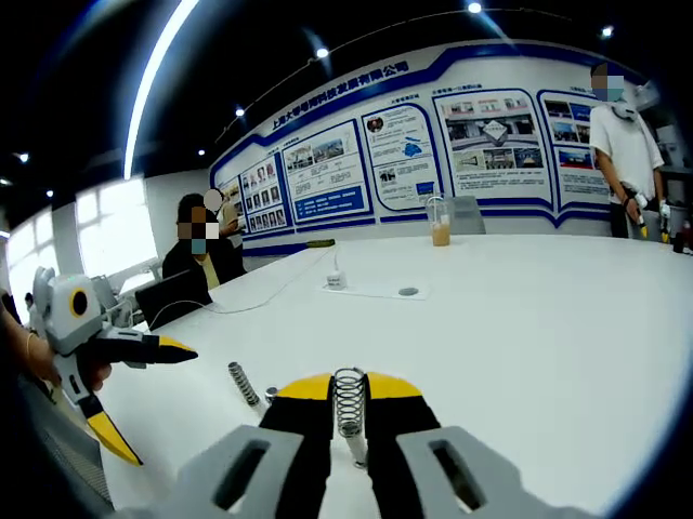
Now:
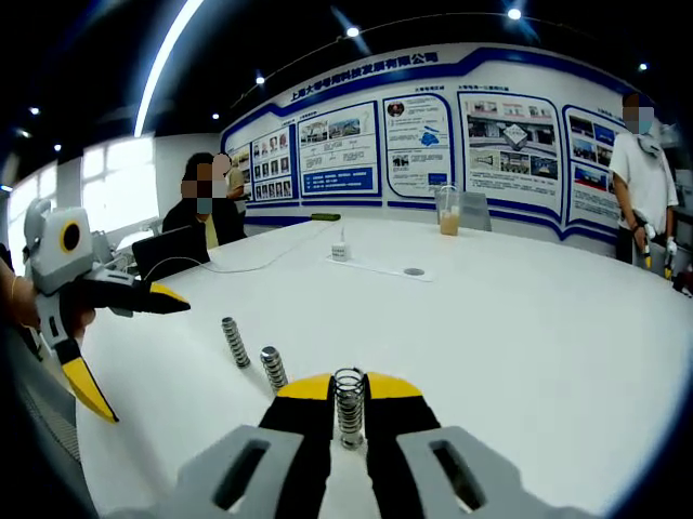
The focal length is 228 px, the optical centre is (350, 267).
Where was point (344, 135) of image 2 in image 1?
[329, 157]
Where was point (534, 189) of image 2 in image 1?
[522, 182]
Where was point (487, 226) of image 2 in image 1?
[481, 227]
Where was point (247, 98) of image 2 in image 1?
[230, 132]
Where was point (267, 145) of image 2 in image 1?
[256, 176]
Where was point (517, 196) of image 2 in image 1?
[506, 191]
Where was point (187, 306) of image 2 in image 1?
[195, 355]
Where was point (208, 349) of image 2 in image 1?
[219, 391]
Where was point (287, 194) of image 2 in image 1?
[281, 222]
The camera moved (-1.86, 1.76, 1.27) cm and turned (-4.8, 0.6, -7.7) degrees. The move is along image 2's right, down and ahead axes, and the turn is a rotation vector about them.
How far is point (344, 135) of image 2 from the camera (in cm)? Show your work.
In image 1: (329, 157)
Lens distortion: too large to triangulate
Depth by eye ≈ 226.6 cm
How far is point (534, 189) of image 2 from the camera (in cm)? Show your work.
In image 1: (522, 182)
Lens distortion: too large to triangulate
Depth by eye ≈ 139.0 cm
